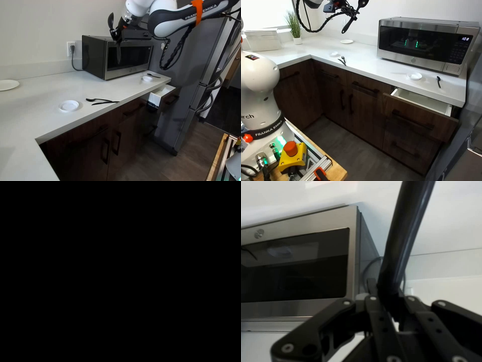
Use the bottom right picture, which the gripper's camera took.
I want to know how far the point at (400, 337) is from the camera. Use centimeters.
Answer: ~9.3 centimeters
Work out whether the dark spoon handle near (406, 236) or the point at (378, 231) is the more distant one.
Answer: the point at (378, 231)
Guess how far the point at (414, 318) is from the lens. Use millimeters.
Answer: ~104 millimeters
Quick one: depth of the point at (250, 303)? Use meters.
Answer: ~0.427 meters
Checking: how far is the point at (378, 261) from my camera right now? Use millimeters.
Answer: ~643 millimeters
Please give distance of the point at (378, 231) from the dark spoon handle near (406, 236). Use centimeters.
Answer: ~48.8 centimeters
